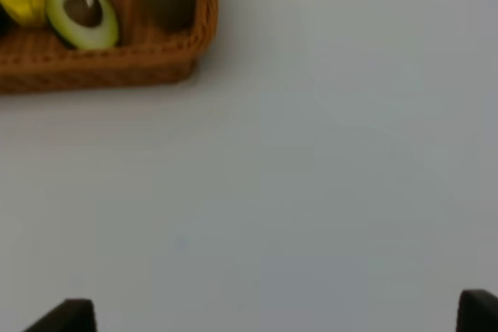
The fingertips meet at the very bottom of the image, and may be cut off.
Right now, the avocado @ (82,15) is 43.5 cm from the gripper tips.
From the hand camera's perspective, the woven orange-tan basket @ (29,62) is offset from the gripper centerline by 0.7 cm up.
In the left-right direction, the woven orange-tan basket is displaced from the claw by 19.3 cm left.
